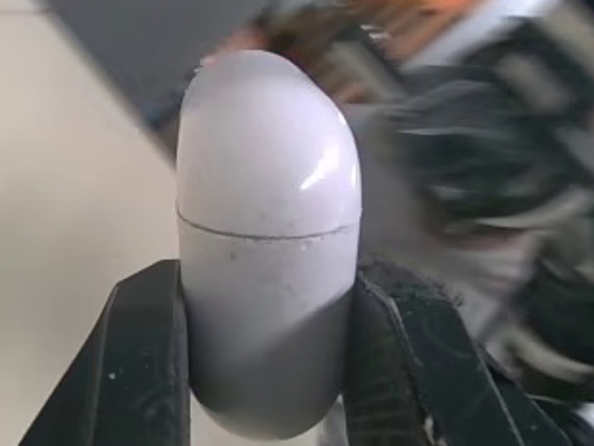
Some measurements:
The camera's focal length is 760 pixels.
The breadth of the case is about 20 millimeters.
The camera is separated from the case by 78 millimeters.
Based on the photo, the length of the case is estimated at 44 millimeters.
